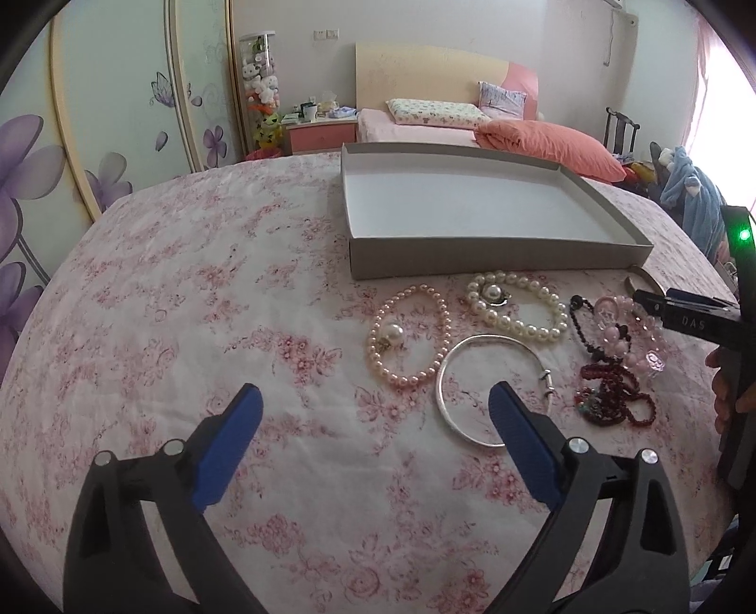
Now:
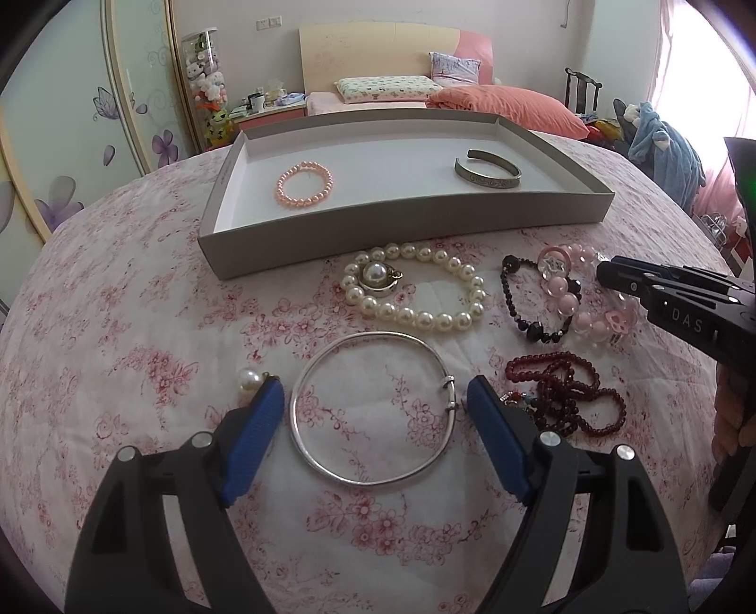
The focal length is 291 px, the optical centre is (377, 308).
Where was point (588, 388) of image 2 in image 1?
[632, 390]
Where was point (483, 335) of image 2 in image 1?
[565, 347]
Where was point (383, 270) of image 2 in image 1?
[498, 291]
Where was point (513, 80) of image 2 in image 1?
[555, 115]
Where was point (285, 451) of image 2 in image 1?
[432, 424]
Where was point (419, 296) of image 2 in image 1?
[521, 313]
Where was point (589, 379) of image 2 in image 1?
[632, 385]
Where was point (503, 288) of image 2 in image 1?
[572, 319]
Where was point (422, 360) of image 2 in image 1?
[527, 360]
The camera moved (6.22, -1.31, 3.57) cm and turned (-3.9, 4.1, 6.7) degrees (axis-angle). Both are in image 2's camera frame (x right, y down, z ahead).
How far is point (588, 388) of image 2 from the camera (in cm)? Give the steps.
Match in image 1: (632, 390)
Lens distortion: too large to triangulate
Depth by eye ≈ 11.3 cm
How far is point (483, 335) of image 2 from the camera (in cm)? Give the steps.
Match in image 1: (565, 347)
Lens distortion: too large to triangulate
Depth by eye ≈ 13.8 cm
